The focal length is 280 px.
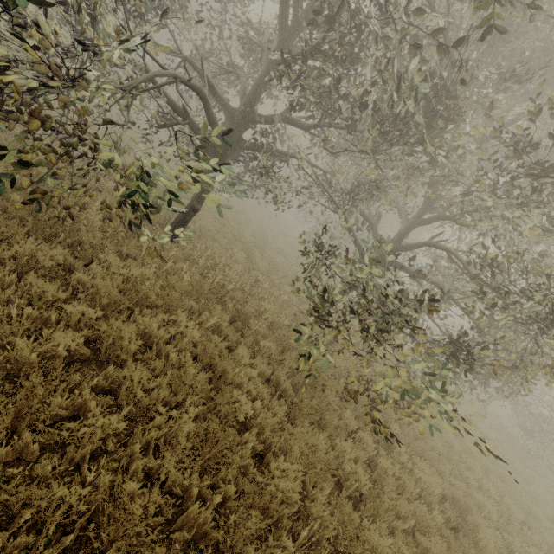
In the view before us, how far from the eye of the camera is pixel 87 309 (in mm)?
3955

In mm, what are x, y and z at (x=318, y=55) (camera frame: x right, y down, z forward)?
(767, -4123, 5164)

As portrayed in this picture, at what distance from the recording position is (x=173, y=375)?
4.29m

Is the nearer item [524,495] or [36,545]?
[36,545]

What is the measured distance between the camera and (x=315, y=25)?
5.29 metres

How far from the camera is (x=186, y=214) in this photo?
8062 mm

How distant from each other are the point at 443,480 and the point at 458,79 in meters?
9.42

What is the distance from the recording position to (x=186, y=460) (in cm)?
333

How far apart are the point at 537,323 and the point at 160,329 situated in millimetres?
6464

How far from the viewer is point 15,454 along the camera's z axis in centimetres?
259

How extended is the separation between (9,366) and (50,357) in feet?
1.57

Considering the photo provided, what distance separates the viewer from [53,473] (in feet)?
8.89

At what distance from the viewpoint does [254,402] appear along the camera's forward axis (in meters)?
4.97

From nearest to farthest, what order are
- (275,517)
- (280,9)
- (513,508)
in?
(275,517) < (280,9) < (513,508)

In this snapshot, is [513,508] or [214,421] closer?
[214,421]

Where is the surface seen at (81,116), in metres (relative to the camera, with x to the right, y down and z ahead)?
(-2.42, -1.99, 3.43)

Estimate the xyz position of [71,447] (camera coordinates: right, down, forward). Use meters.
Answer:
(-2.01, 1.67, 2.71)

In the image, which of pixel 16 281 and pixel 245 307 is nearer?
pixel 16 281

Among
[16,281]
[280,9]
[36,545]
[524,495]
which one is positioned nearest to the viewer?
[36,545]

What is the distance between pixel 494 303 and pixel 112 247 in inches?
285

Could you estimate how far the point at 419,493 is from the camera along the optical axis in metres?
5.78

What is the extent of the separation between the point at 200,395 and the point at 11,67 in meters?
5.51
